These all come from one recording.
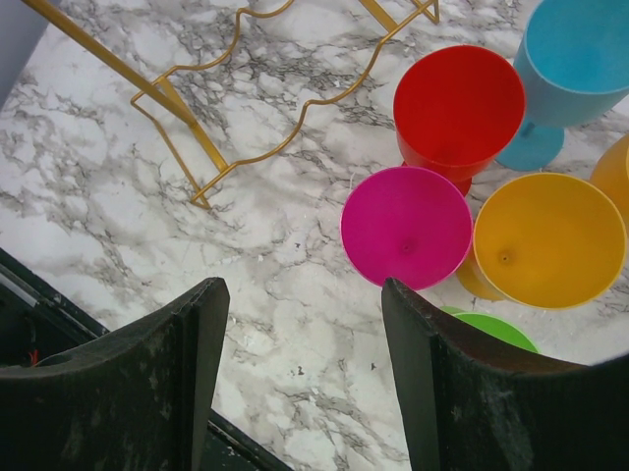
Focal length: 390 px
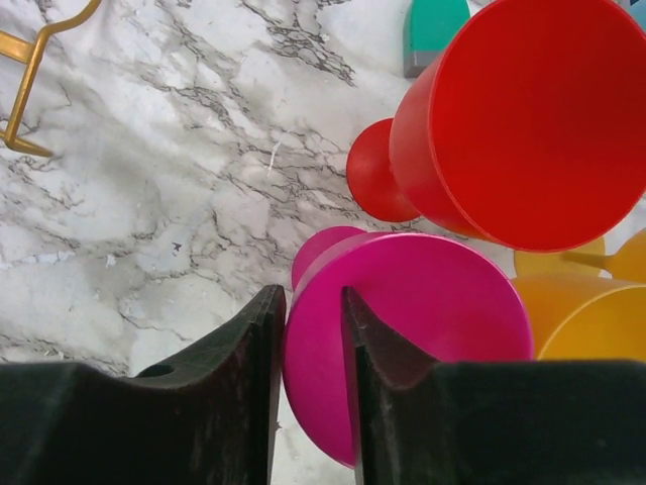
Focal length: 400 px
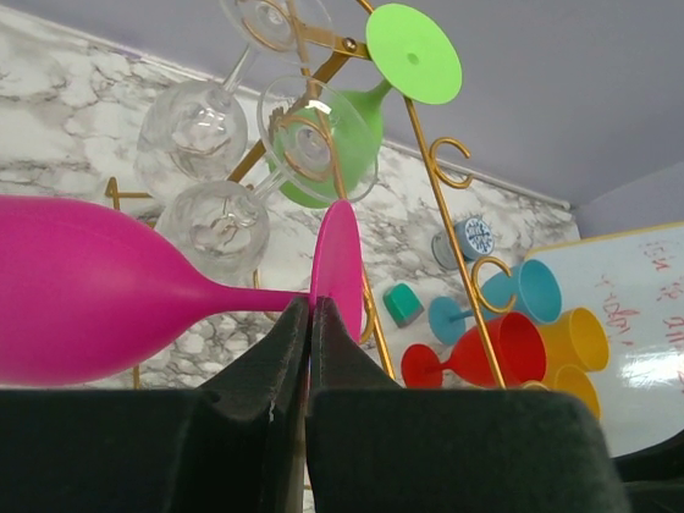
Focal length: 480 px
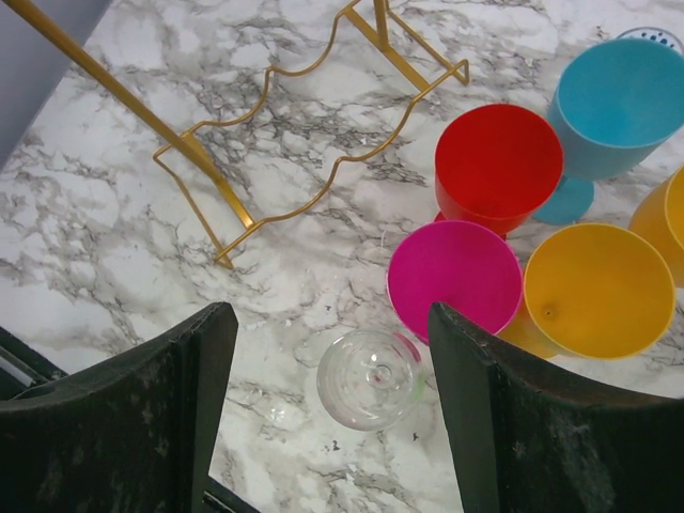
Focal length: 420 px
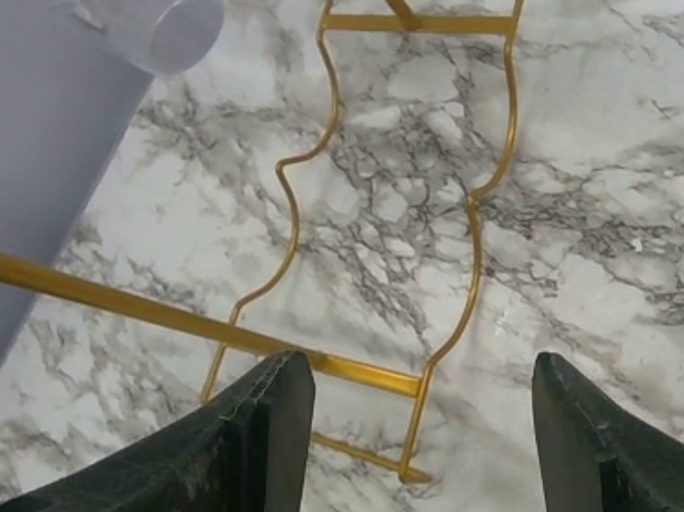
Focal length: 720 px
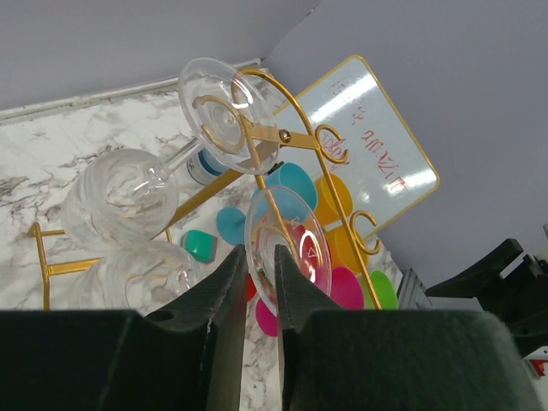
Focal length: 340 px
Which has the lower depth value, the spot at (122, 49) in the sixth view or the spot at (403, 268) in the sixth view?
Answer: I'd say the spot at (122, 49) in the sixth view.
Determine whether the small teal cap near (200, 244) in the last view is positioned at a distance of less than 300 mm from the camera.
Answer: no
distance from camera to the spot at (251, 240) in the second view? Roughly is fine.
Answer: Around 285 mm.
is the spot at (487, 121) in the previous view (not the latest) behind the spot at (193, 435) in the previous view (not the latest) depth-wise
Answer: yes
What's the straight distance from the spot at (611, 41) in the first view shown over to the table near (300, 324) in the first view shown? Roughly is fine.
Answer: ~361 mm
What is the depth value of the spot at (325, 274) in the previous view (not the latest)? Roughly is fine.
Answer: It's 523 mm away.
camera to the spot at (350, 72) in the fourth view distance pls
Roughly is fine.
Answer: I'd estimate 512 mm.
